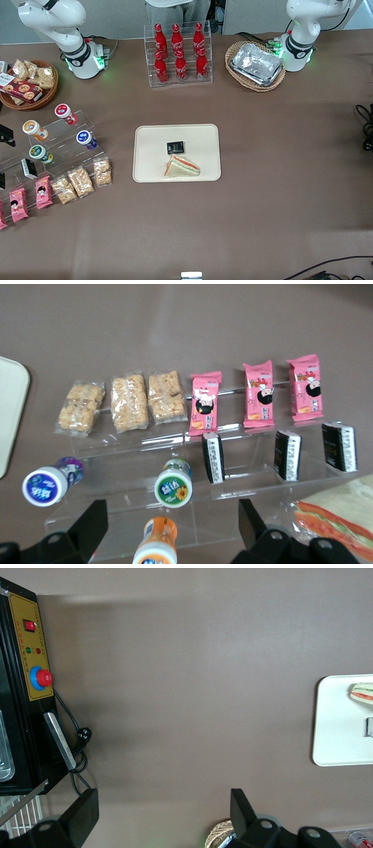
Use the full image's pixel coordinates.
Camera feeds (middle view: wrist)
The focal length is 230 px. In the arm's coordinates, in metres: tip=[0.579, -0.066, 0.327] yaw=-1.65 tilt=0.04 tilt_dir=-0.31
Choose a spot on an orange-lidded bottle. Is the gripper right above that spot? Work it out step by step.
Orange-lidded bottle: pixel (156, 547)
Spot straight below the gripper: (184, 435)
Gap right in the picture ~ -0.033 m
Gap up in the picture ~ -0.107 m
Picture right, in the arm's axes = (cos(yaw), sin(yaw)) = (cos(-1.65), sin(-1.65)) = (-0.079, -0.997)
Picture up, in the arm's axes = (-sin(yaw), cos(yaw)) = (0.997, -0.079)
Move = gap right * picture right + gap up * picture up = -0.033 * (-0.079, -0.997) + (-0.107) * (0.997, -0.079) = (-0.104, 0.041) m
Target = tip + move = (0.579, -0.066) + (-0.104, 0.041) = (0.475, -0.025) m
Distance to move = sqrt((-0.104)**2 + 0.041**2) = 0.112 m
Lined up (within 0.02 m)? 0.112 >= 0.02, so no
